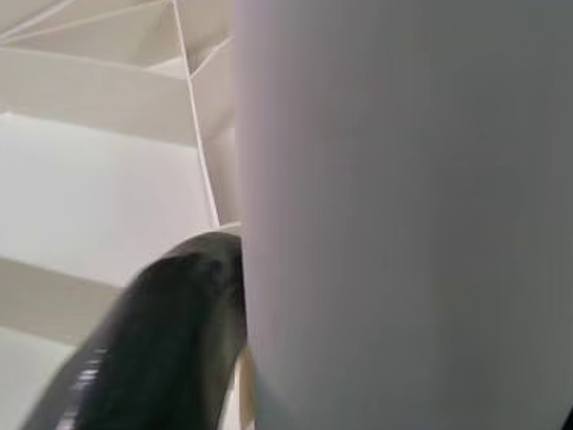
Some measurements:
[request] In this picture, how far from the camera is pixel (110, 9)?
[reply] The depth is 0.350 m.
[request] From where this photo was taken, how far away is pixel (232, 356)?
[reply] 0.077 m, roughly.
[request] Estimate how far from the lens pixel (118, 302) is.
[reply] 0.070 m, roughly.
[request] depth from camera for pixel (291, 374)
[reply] Pixel (291, 374) sits about 0.064 m away.
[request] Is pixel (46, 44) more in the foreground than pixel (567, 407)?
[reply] No.
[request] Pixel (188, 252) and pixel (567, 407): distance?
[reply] 0.047 m or so.
